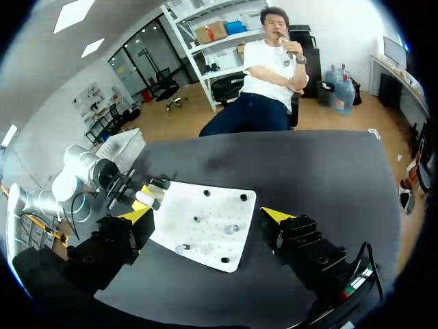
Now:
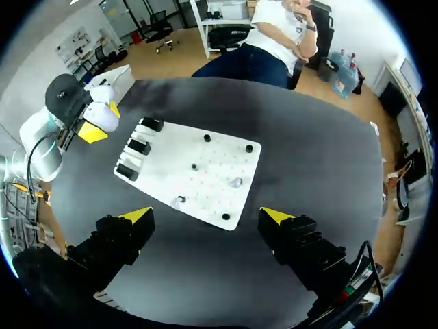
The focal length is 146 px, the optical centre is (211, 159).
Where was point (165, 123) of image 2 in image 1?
[171, 182]
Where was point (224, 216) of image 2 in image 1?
[223, 259]
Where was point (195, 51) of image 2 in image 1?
[201, 106]
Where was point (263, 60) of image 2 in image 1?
[261, 105]
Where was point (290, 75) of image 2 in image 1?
[289, 111]
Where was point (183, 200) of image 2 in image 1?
[186, 247]
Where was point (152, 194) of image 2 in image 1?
[160, 242]
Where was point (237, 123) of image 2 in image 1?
[233, 175]
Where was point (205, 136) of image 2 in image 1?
[205, 192]
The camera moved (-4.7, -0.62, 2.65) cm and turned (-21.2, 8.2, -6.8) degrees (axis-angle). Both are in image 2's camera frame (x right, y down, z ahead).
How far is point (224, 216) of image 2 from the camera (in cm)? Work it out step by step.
Match in image 1: (223, 259)
Lens distortion: too large to triangulate
Estimated depth ≈ 20.8 cm
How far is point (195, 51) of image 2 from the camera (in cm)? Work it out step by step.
Match in image 1: (201, 106)
Lens distortion: too large to triangulate
Estimated depth ≈ 180.9 cm
